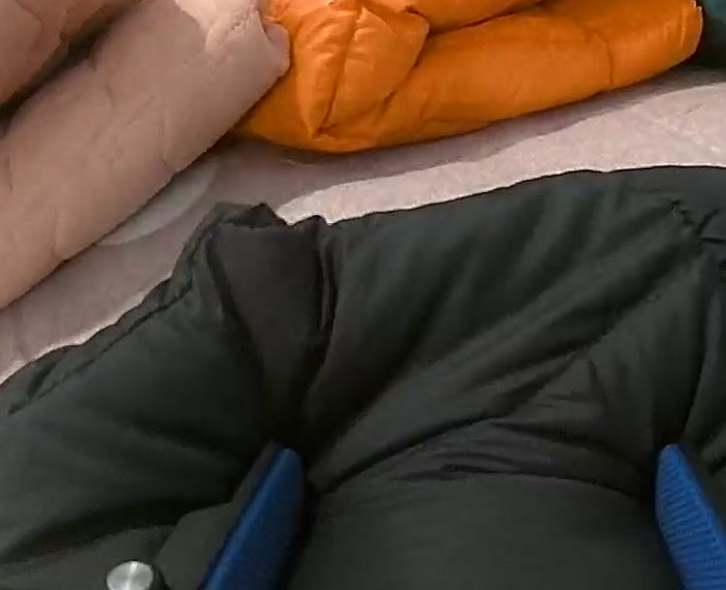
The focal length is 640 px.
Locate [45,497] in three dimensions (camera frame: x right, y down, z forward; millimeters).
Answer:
(-57, 34, 97)

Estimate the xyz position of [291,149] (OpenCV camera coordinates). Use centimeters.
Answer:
(-3.0, -5.9, 25.5)

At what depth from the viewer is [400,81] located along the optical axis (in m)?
0.232

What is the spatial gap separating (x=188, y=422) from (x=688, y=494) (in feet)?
0.285

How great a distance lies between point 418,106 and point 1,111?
0.171 meters

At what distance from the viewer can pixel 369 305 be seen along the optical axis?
12.1 cm

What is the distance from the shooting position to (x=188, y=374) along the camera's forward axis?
11.3cm

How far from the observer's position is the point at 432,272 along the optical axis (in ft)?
0.402

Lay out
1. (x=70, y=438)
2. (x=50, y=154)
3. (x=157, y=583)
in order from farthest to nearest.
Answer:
(x=50, y=154) > (x=70, y=438) > (x=157, y=583)

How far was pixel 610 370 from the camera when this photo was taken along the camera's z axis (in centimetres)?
11.2

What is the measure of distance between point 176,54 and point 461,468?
0.617 feet

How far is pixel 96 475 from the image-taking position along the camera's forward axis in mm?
101

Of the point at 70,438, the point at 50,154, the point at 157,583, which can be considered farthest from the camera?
the point at 50,154

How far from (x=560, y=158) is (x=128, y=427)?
19.3 cm

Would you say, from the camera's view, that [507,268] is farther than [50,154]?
No

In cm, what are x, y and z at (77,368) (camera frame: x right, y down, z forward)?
(-5.6, 1.4, 11.5)

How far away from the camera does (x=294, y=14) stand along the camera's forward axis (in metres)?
0.231

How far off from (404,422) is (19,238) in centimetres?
17.1

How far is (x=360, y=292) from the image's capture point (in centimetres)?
12.2

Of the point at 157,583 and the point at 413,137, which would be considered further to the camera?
the point at 413,137

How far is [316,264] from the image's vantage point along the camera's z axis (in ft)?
0.417

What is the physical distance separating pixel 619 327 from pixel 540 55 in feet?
0.563

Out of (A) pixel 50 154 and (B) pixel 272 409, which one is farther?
(A) pixel 50 154
